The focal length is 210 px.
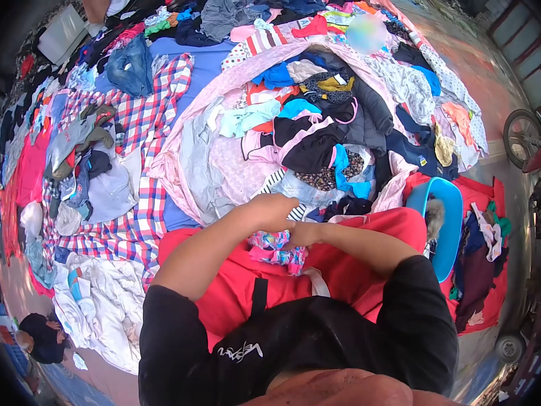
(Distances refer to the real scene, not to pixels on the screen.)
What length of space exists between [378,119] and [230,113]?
709 millimetres

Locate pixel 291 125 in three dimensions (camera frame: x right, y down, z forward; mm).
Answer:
(93, -341, 863)

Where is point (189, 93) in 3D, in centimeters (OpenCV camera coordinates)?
(-49.0, -64.9, 105.0)

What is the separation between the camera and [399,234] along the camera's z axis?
1.415ft

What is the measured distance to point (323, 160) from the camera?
0.86 m

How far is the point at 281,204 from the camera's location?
0.42 m

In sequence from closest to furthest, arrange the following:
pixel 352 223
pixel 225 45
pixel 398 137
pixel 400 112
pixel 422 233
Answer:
pixel 422 233, pixel 352 223, pixel 398 137, pixel 400 112, pixel 225 45

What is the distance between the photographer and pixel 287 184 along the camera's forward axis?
0.90 meters

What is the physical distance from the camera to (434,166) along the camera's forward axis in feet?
2.83

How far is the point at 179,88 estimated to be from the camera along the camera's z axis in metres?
0.97

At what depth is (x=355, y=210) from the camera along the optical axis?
0.83 metres

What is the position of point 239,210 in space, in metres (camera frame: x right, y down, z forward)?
(-0.058, 0.014, 0.386)

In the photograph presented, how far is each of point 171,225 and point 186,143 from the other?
15.94 inches

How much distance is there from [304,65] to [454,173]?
3.369ft

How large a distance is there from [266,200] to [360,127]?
0.68 metres

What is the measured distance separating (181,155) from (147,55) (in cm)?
95.2

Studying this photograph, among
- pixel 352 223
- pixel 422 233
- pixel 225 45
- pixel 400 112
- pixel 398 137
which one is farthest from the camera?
pixel 225 45

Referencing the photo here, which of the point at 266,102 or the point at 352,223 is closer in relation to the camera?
the point at 352,223

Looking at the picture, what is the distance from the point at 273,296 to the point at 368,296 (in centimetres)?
24.0

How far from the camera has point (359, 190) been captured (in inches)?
33.43

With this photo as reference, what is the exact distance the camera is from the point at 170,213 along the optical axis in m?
0.90

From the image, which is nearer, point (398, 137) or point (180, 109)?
point (398, 137)
